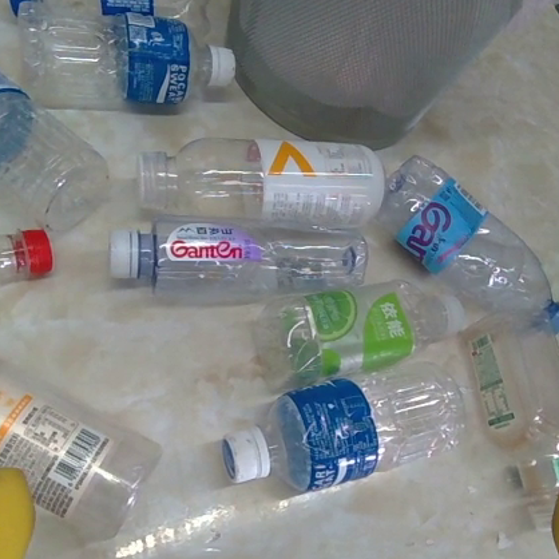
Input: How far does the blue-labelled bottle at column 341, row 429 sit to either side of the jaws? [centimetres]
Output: My estimate is 2.9 centimetres to the right.
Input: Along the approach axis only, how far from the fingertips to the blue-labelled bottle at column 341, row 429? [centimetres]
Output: Approx. 18.3 centimetres.
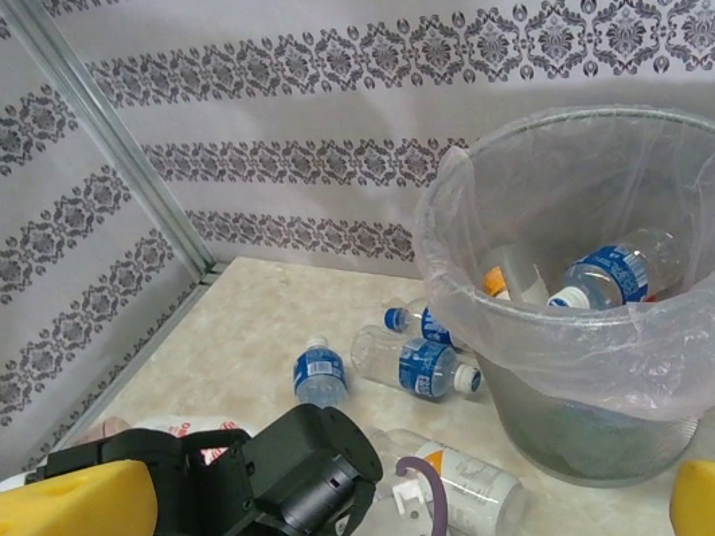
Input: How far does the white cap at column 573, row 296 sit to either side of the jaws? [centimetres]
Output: My estimate is 14.0 centimetres to the right.
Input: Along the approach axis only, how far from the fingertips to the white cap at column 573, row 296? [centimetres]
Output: Approx. 33.4 centimetres.
